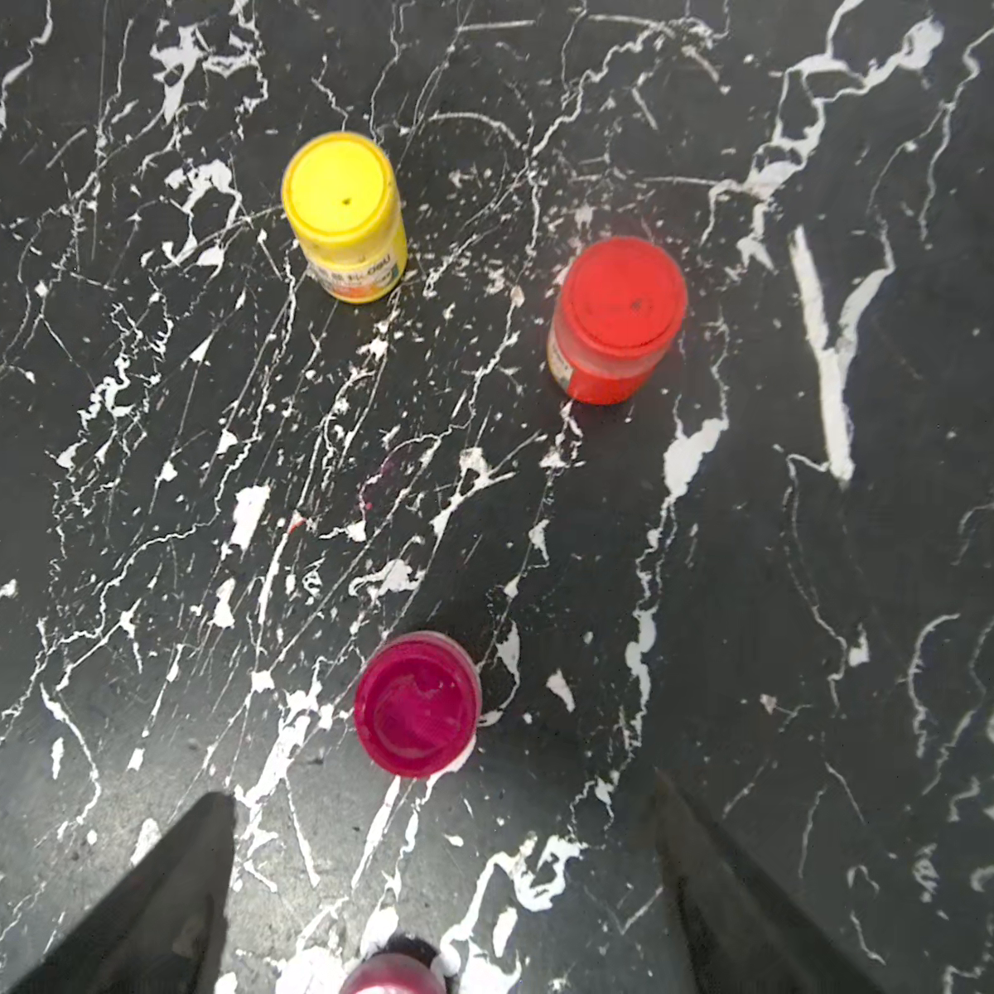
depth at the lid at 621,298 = 6 in
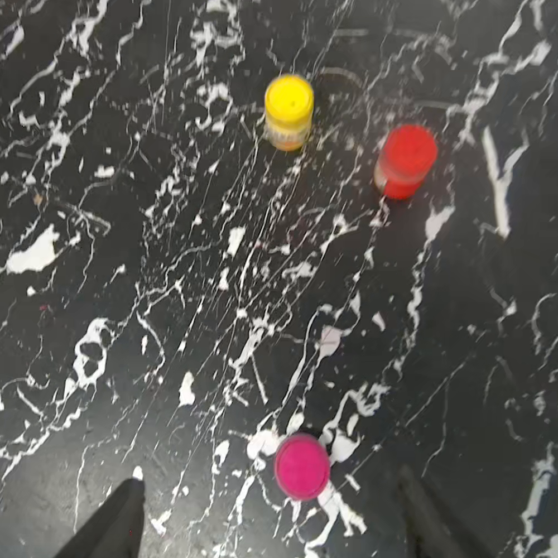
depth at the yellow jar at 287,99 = 10 in
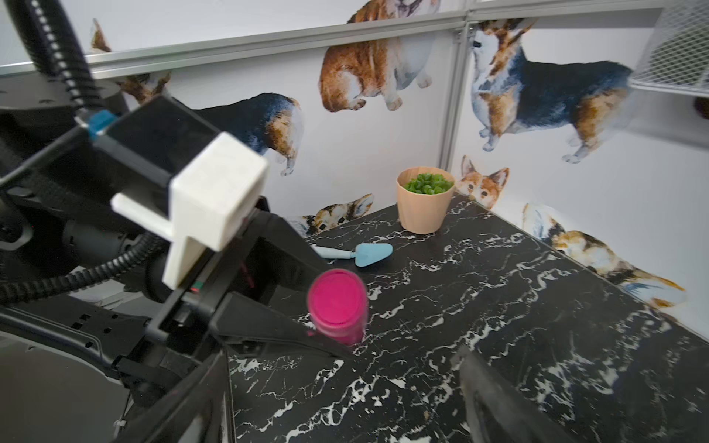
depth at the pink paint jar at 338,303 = 5 in
